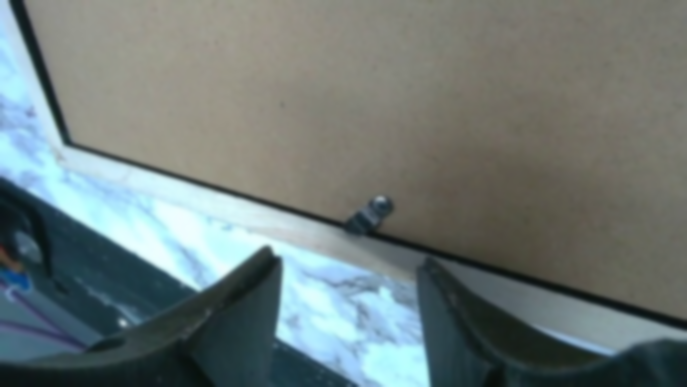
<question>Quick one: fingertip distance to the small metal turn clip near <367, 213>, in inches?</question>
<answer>Estimated at 0.9 inches.</answer>
